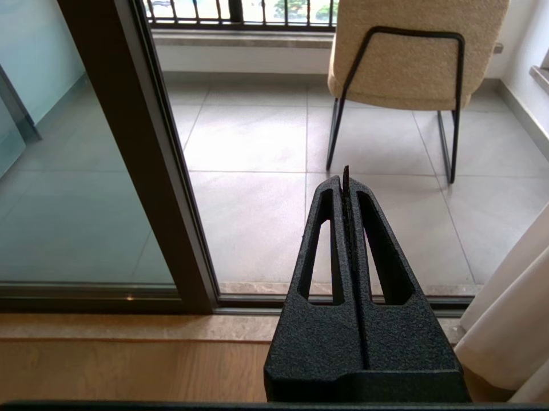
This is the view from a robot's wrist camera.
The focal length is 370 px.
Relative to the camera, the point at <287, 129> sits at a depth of 2039 millimeters.
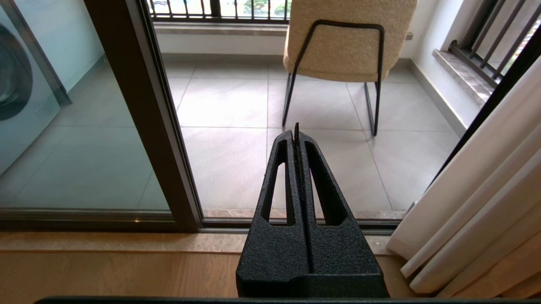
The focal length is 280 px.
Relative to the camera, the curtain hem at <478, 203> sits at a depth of 690 millimeters.
